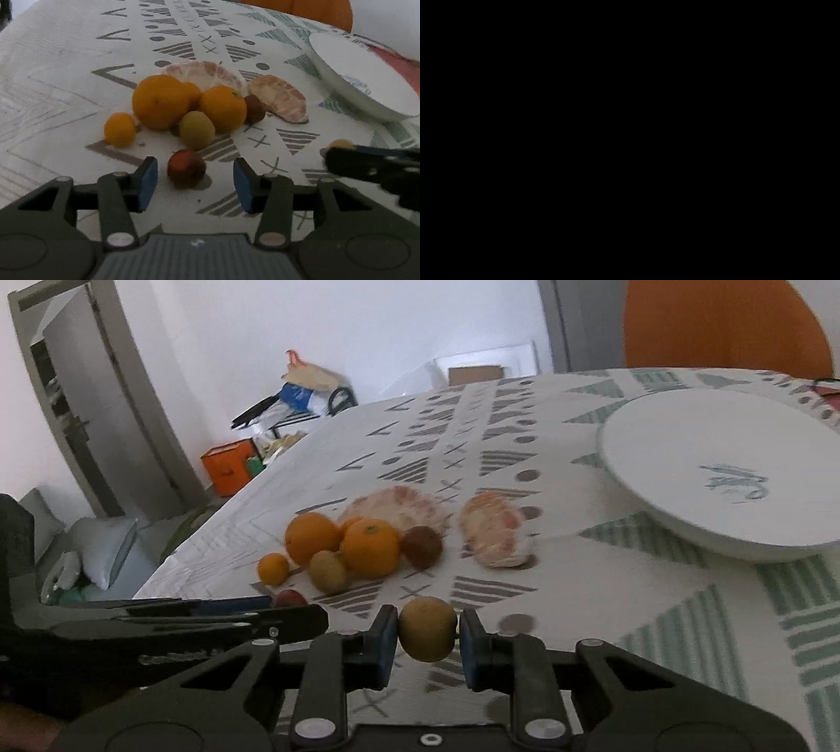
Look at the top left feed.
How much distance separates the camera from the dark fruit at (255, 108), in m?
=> The dark fruit at (255, 108) sits about 0.220 m away.
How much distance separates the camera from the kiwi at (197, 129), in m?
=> The kiwi at (197, 129) sits about 0.182 m away.
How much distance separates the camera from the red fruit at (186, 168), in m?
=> The red fruit at (186, 168) sits about 0.153 m away.
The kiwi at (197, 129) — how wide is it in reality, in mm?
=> 25 mm wide.
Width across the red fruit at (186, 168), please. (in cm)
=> That'd be about 2.4 cm.
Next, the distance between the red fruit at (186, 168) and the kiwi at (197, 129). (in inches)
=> Best guess: 1.4 in.
